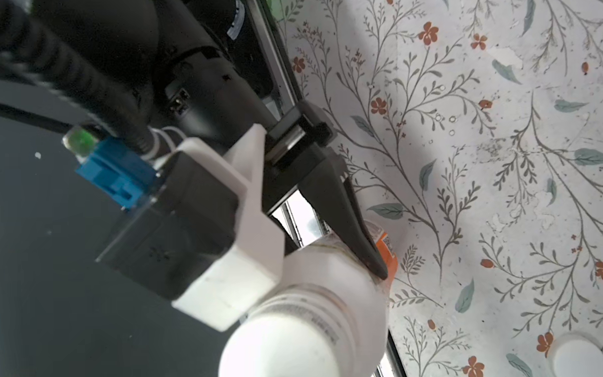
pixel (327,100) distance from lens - 33.9 centimetres
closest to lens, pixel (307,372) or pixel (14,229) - pixel (307,372)
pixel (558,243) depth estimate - 25.0 centimetres
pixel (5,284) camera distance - 44.6 centimetres
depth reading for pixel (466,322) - 26.6 centimetres
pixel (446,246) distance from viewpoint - 28.1 centimetres
